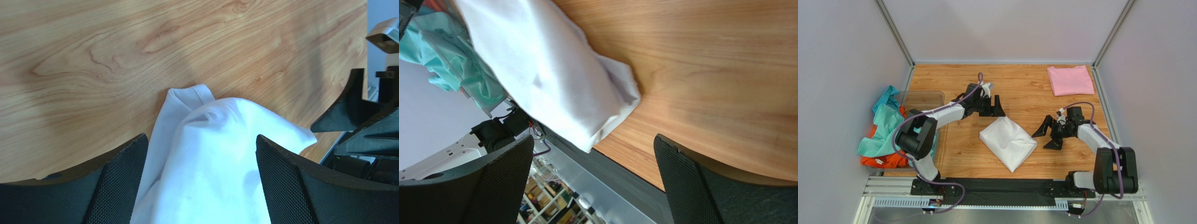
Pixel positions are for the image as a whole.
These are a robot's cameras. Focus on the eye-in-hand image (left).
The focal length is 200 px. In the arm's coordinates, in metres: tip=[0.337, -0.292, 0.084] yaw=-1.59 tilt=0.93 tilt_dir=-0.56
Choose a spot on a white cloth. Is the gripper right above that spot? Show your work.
White cloth: at (219, 159)
Spot straight below the gripper: (163, 125)
Gap right in the image ~ 0.059 m
Gap up in the image ~ -0.040 m
Image right, in the arm's axes = (cos(yaw), sin(yaw)) = (cos(-1.59), sin(-1.59)) = (-0.019, -1.000)
Image up, in the arm's axes = (-sin(yaw), cos(yaw)) = (1.000, -0.019)
Move = gap right * image right + gap up * image up = 0.059 * (-0.019, -1.000) + (-0.040) * (1.000, -0.019) = (-0.041, -0.058) m
Goal = tip + move = (0.337, -0.292) + (-0.041, -0.058) = (0.296, -0.350) m
Length of the move = sqrt((-0.041)**2 + (-0.058)**2) = 0.071 m
Lined up (within 0.02 m)? 0.071 >= 0.02, so no
